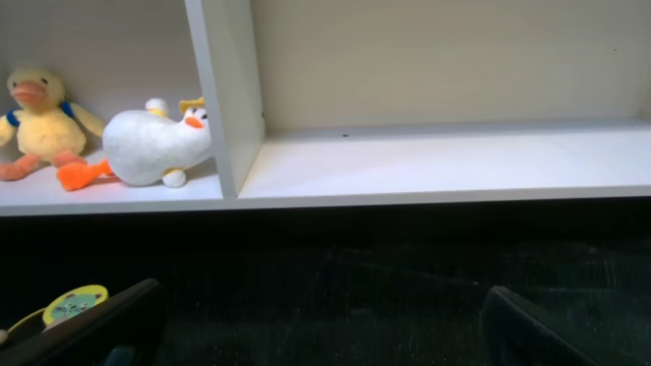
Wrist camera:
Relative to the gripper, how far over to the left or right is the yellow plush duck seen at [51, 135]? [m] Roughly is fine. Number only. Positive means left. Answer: 0.32
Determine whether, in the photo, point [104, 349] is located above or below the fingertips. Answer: below
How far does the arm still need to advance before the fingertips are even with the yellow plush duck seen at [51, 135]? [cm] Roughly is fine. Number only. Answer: 29
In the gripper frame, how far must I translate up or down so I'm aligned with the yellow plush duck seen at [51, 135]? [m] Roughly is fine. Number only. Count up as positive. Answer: -0.06
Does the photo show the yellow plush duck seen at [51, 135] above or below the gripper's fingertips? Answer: above
